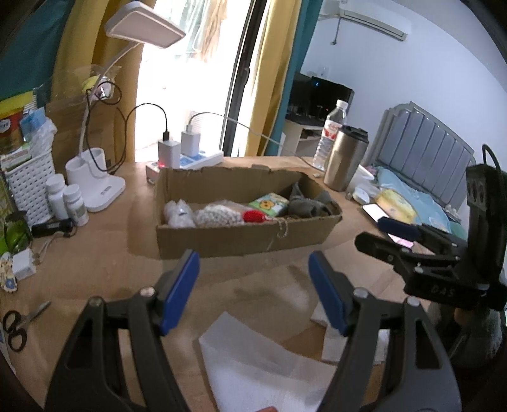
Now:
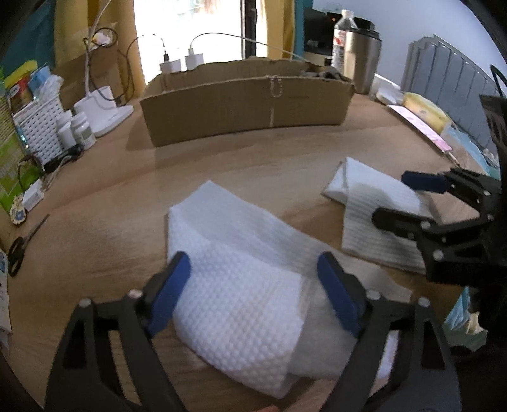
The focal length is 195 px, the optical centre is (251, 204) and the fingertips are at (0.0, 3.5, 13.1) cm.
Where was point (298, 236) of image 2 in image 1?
[292, 356]
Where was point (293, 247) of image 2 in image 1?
[289, 364]
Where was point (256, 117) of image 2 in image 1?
[257, 245]
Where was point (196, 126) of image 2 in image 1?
[205, 251]
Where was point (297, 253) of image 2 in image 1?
[292, 367]
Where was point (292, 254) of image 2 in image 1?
[289, 368]
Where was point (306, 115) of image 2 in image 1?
[298, 241]
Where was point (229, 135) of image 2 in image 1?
[232, 258]
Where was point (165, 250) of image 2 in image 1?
[201, 372]
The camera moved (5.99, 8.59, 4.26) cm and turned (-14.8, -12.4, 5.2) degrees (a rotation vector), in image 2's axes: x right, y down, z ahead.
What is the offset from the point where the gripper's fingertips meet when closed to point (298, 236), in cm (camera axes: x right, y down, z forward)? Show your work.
Match in image 1: (292, 356)
Lens distortion: too large to triangulate
Depth by eye ≈ 13.1 cm
Right of the camera = (x − centre x) × depth / focal length = (298 − 251) × 13.1 / 195 = 3.2 cm
Down from the camera = (y − centre y) × depth / focal length = (236 − 204) × 13.1 / 195 = 2.1 cm
From the fingertips = (right, down, depth) − fingertips = (3.2, 2.1, 13.1) − (0.0, 3.5, 13.1) = (3.2, -1.4, 0.0) cm
Is that point where the fingertips would close? maybe
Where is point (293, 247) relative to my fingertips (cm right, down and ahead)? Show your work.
Match in image 1: (289, 364)
Lens distortion: too large to triangulate
Depth by eye ≈ 12.6 cm
Right of the camera = (x − centre x) × depth / focal length = (293 − 251) × 12.6 / 195 = 2.7 cm
Down from the camera = (y − centre y) × depth / focal length = (247 − 204) × 12.6 / 195 = 2.8 cm
From the fingertips = (right, down, depth) − fingertips = (2.7, 2.8, 12.6) − (0.0, 3.5, 13.1) = (2.7, -0.7, -0.5) cm
Is that point where the fingertips would close? maybe
